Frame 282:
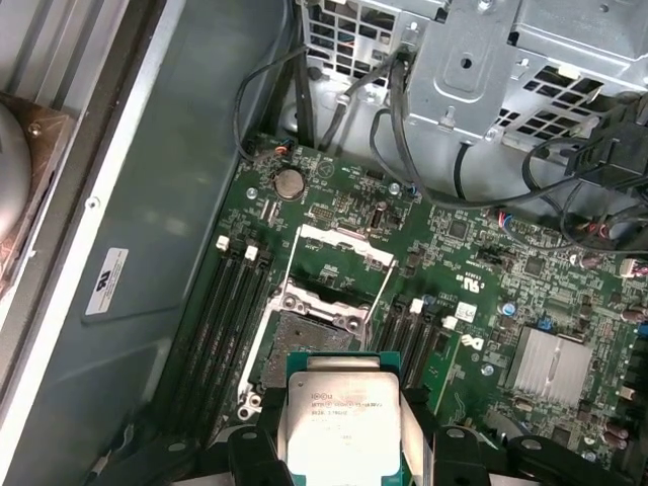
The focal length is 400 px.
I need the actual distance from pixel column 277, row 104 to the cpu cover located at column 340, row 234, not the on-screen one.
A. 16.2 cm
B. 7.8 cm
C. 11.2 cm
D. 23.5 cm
C. 11.2 cm

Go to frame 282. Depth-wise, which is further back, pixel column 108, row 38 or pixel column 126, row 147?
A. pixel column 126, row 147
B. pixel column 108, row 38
B. pixel column 108, row 38

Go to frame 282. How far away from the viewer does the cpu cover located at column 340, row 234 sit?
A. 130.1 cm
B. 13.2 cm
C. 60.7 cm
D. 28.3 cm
D. 28.3 cm

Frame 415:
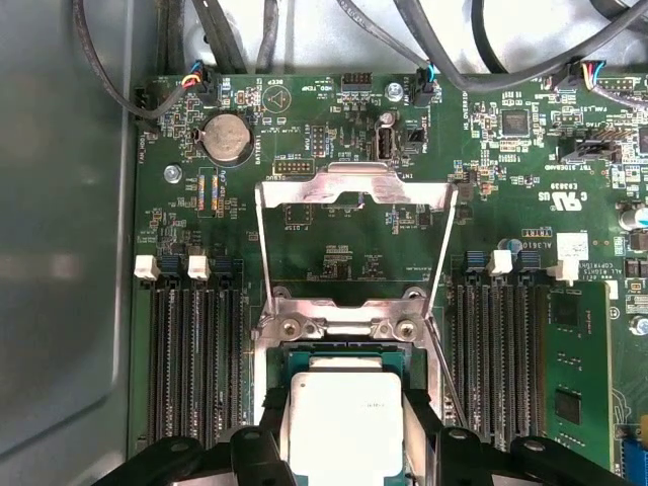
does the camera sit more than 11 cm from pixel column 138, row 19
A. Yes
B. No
A. Yes

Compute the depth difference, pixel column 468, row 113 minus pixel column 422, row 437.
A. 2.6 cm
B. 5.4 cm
B. 5.4 cm

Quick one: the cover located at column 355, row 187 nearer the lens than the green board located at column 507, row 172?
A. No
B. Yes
B. Yes

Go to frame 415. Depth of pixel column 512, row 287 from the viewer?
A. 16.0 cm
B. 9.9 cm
A. 16.0 cm

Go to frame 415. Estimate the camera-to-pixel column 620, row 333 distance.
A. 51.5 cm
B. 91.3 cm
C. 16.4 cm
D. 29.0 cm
C. 16.4 cm

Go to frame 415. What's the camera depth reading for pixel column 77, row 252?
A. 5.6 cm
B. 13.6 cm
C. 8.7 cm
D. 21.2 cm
B. 13.6 cm

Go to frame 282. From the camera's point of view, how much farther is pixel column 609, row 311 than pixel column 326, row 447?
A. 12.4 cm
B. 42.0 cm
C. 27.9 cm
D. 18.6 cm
A. 12.4 cm

